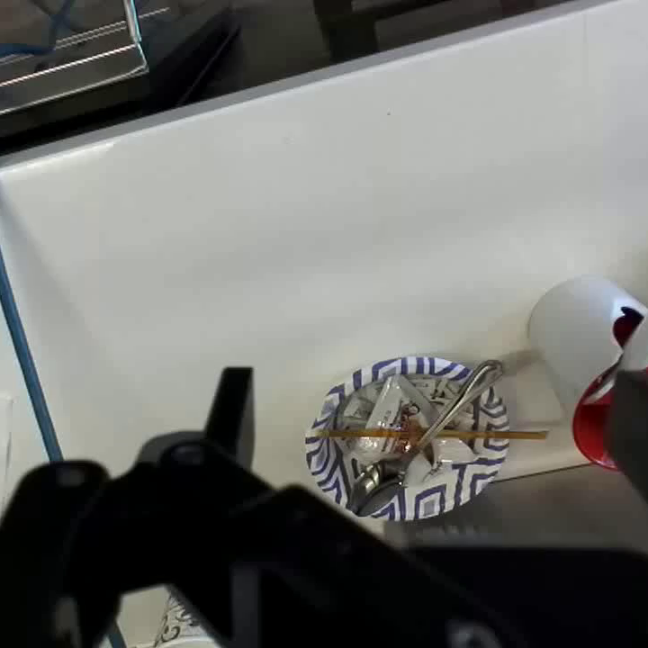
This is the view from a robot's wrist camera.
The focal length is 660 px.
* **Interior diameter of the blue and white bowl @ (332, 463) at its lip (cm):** 13.8 cm
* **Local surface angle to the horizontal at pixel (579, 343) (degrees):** 82°
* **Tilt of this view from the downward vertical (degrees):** 30°
